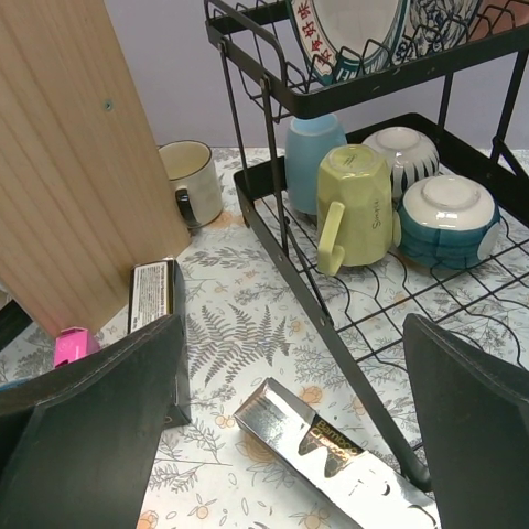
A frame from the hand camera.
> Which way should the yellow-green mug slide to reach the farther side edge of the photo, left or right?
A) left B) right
A)
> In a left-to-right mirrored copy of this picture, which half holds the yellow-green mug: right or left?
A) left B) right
A)
